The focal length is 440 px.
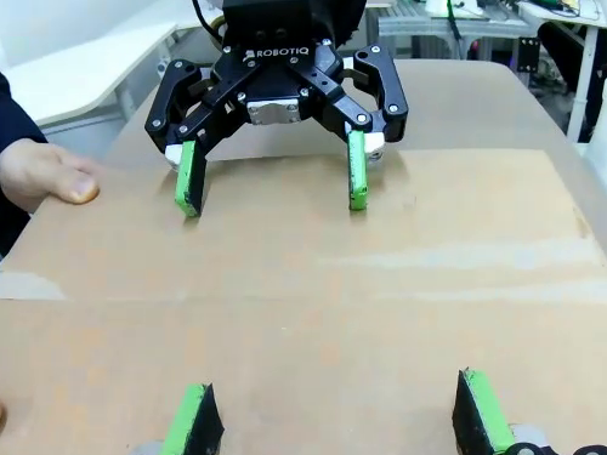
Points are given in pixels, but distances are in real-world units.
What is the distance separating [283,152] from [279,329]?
33.2 centimetres

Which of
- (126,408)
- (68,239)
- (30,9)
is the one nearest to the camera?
(126,408)

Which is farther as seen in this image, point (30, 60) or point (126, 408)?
point (30, 60)

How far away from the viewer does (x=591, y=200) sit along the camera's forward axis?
0.373 m

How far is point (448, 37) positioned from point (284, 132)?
119.9 cm

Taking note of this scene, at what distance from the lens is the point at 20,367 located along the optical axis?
0.161 m

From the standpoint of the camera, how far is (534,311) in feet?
0.520

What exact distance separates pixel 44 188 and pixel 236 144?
258 millimetres

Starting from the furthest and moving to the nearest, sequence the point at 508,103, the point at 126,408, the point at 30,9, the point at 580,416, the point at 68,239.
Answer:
the point at 30,9, the point at 508,103, the point at 68,239, the point at 126,408, the point at 580,416

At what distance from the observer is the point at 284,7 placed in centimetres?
22.8

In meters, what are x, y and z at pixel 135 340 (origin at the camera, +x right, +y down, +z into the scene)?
(-0.070, 0.046, 0.169)

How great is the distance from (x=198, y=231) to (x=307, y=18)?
0.443 feet

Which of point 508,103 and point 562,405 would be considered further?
point 508,103

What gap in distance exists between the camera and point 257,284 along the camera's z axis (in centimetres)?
19.8

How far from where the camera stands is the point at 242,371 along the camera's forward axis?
0.154 metres

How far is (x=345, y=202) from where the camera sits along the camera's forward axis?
241 mm

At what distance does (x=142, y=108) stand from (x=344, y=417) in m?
0.623

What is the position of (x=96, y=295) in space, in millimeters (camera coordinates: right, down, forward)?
(-98, 31, 192)

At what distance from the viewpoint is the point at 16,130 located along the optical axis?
294mm

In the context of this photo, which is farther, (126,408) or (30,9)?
(30,9)

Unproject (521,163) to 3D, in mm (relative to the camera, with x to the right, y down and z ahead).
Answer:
(138, -43, 256)

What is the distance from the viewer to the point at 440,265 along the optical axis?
0.190 meters

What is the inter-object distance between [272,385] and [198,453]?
4.2 centimetres
